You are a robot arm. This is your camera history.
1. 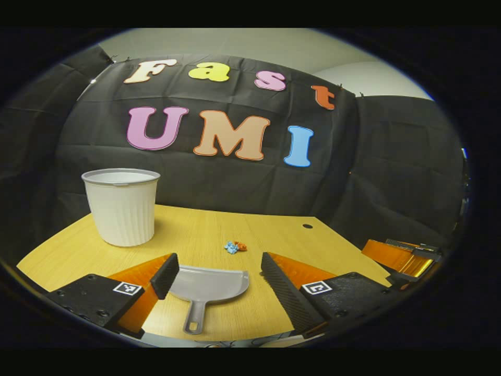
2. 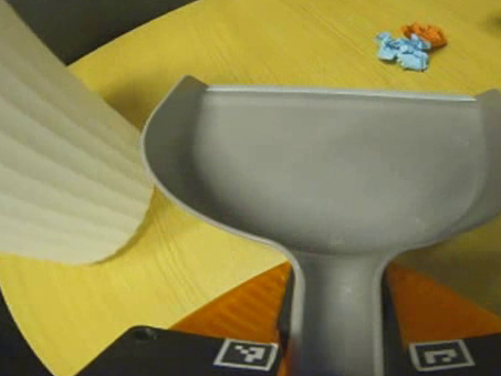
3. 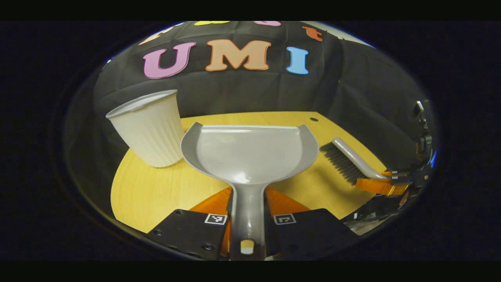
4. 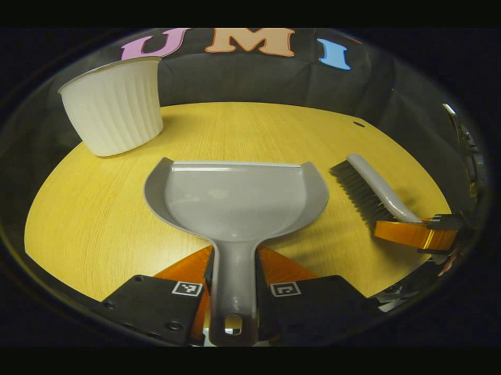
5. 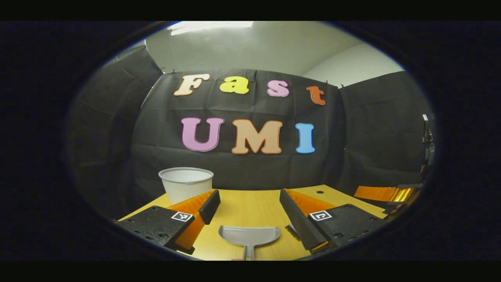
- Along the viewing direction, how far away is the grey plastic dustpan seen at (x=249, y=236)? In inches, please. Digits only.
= 8.5
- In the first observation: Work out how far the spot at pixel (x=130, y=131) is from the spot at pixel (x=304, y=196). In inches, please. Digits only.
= 39.1
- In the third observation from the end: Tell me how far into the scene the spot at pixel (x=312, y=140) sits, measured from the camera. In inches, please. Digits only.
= 6.9
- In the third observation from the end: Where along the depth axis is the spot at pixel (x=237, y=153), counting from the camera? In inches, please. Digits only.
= 7.5
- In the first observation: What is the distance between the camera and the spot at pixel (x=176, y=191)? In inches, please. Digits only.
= 29.1
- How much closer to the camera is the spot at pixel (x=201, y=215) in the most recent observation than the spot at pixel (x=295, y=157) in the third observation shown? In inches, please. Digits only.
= 3.8
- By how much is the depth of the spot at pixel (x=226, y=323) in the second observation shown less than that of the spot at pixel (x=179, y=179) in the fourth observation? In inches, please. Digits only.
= 3.9
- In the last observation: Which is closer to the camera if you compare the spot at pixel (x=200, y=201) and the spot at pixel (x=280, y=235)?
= spot at pixel (x=200, y=201)
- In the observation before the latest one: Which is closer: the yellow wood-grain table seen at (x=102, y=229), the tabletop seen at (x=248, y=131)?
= yellow wood-grain table
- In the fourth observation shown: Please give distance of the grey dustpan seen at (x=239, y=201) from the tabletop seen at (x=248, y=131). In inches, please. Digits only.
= 7.9
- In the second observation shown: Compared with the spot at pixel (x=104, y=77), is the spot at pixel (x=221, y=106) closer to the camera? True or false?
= True.
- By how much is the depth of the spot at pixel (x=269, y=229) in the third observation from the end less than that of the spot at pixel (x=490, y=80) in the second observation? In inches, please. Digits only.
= 8.5
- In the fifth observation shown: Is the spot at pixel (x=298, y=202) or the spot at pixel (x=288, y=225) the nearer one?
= spot at pixel (x=298, y=202)
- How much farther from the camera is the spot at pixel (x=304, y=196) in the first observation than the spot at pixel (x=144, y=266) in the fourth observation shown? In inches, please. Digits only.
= 31.4
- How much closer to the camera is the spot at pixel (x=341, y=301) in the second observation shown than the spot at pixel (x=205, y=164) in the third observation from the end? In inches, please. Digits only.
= 2.2
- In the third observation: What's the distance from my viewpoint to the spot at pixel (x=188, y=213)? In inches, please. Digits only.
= 2.6
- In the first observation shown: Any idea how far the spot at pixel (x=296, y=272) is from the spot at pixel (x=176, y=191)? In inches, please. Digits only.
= 29.3
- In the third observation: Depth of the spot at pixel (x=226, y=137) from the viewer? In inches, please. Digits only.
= 8.2
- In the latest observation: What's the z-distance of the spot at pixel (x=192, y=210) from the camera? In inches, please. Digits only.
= 3.3
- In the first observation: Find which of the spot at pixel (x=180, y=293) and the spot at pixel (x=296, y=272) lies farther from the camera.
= spot at pixel (x=180, y=293)
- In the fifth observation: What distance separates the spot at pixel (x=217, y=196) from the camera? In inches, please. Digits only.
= 5.4
